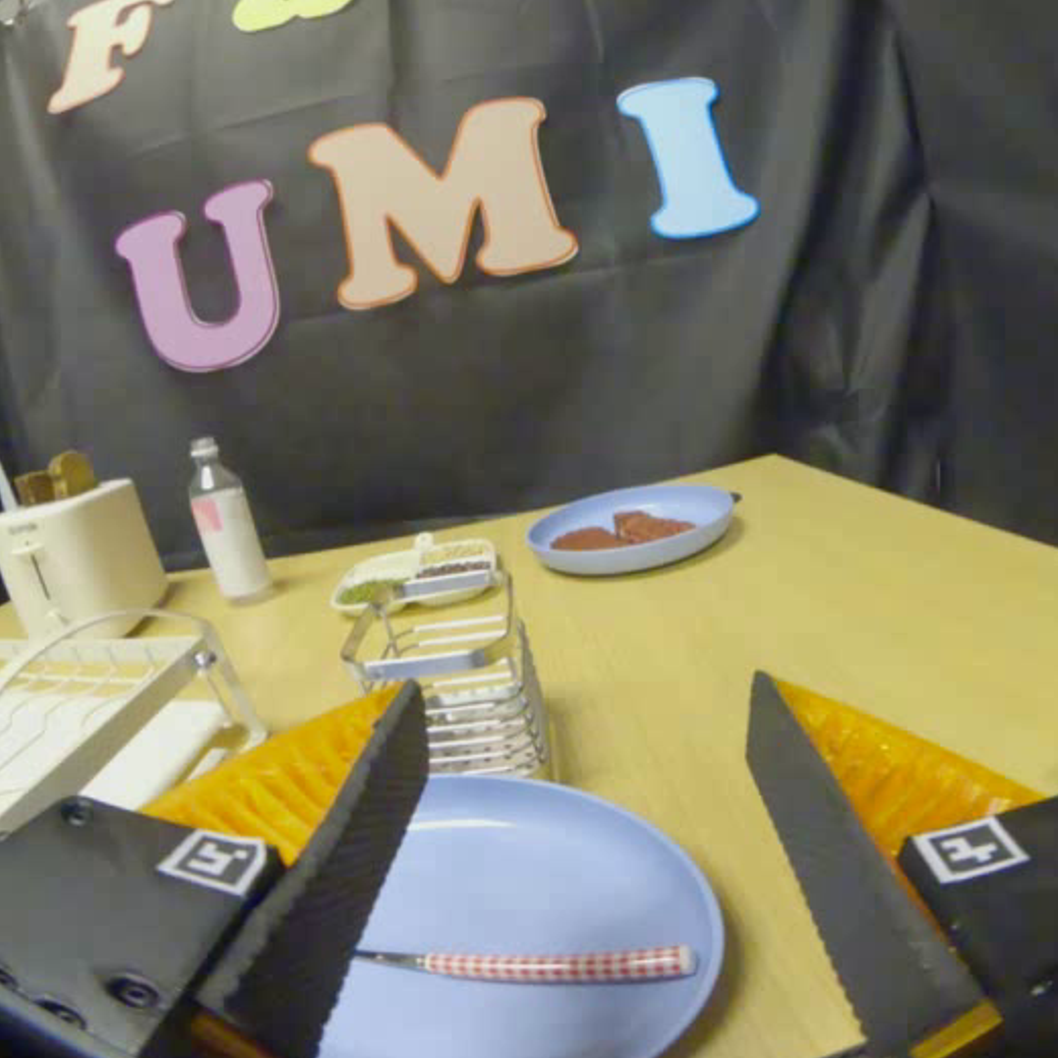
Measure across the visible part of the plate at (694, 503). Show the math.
Actual size ≈ 18.8 cm
Opposite edges: (530, 547), (731, 513)
Size in pixels = √((731 − 530)² + (547 − 513)²) = 204 px
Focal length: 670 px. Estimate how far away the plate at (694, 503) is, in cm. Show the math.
Distance = focal length × actual size / size in pixels = 670 × 18.8 / 204 = 61.7 cm
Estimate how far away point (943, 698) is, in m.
0.264
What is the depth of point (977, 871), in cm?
5.7
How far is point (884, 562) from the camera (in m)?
0.448
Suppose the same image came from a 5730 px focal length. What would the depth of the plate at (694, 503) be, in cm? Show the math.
Distance = focal length × actual size / size in pixels = 5730 × 18.8 / 204 = 528.1 cm
